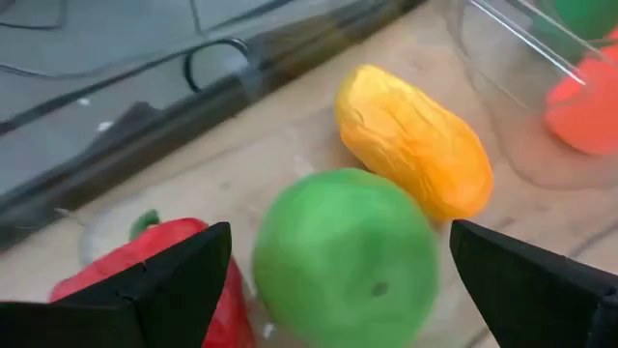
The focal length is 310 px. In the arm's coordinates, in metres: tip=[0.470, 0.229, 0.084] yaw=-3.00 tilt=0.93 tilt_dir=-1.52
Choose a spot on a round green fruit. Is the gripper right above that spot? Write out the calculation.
Round green fruit: pixel (344, 256)
Going straight down, the gripper lands at: (338, 234)
Gap right in the image: about 0.002 m
Gap up in the image: about -0.006 m
Image right, in the arm's axes = (cos(yaw), sin(yaw)) = (cos(-3.00), sin(-3.00)) = (-0.990, -0.141)
Image up, in the arm's axes = (-sin(yaw), cos(yaw)) = (0.141, -0.990)
Move = gap right * image right + gap up * image up = 0.002 * (-0.990, -0.141) + (-0.006) * (0.141, -0.990) = (-0.003, 0.006) m
Target = tip + move = (0.470, 0.229) + (-0.003, 0.006) = (0.467, 0.235) m
Length of the move = sqrt((-0.003)^2 + 0.006^2) = 0.007 m
Lined up (within 0.02 m)? 0.007 < 0.02, so yes
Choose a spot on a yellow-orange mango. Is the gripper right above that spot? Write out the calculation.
Yellow-orange mango: pixel (415, 140)
Going straight down, the gripper lands at: (338, 234)
Gap right in the image: about 0.049 m
Gap up in the image: about 0.065 m
Image right, in the arm's axes = (cos(yaw), sin(yaw)) = (cos(-3.00), sin(-3.00)) = (-0.990, -0.141)
Image up, in the arm's axes = (-sin(yaw), cos(yaw)) = (0.141, -0.990)
Move = gap right * image right + gap up * image up = 0.049 * (-0.990, -0.141) + 0.065 * (0.141, -0.990) = (-0.039, -0.071) m
Target = tip + move = (0.470, 0.229) + (-0.039, -0.071) = (0.431, 0.158) m
Length of the move = sqrt((-0.039)^2 + (-0.071)^2) = 0.081 m
Lined up (within 0.02 m)? 0.081 >= 0.02, so no
